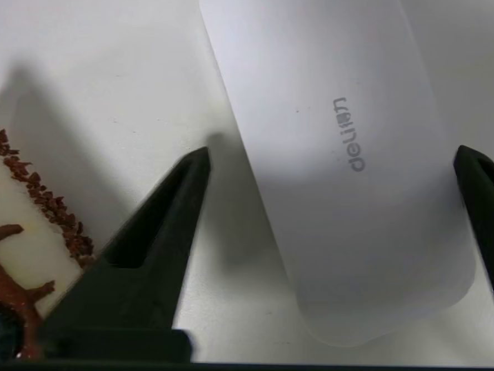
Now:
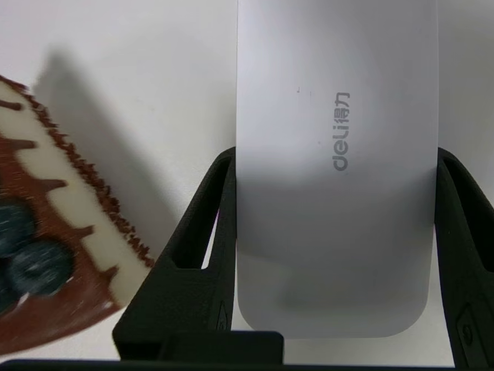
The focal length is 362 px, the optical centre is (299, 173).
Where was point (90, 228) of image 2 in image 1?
[49, 287]
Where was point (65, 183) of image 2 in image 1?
[21, 228]
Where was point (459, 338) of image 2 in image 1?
on the gripper
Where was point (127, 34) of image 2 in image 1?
[105, 45]
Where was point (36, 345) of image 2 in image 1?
out of view
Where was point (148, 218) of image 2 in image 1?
hidden
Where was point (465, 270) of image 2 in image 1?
on the gripper
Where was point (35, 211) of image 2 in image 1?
out of view
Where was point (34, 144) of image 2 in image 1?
out of view
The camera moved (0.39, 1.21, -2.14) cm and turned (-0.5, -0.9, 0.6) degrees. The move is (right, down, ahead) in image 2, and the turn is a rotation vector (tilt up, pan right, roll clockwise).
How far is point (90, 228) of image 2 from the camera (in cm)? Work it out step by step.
Same point in image 1: (49, 287)
Lens distortion: small
Without the rotation = (49, 287) rotated by (0.5, 0.9, -0.6) degrees = (59, 285)
Shift in y = 285 − 228 = 57 px
Pixels from centre = 285 − 173 = 112 px
Depth = (focal length × move down − pixels from centre × move ahead) ÷ shift = (362 × 1.21 − 112 × (-2.14)) ÷ 57 = (438.02 − (-239.68)) ÷ 57 = 677.7 ÷ 57 = 11.9 cm
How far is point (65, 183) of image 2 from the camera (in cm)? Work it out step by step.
Same point in image 1: (21, 228)
Lens distortion: small
Without the rotation = (21, 228) rotated by (0.5, 0.9, -0.6) degrees = (31, 227)
Shift in y = 227 − 183 = 44 px
Pixels from centre = 227 − 173 = 54 px
Depth = (focal length × move down − pixels from centre × move ahead) ÷ shift = (362 × 1.21 − 54 × (-2.14)) ÷ 44 = (438.02 − (-115.56)) ÷ 44 = 553.58 ÷ 44 = 12.6 cm
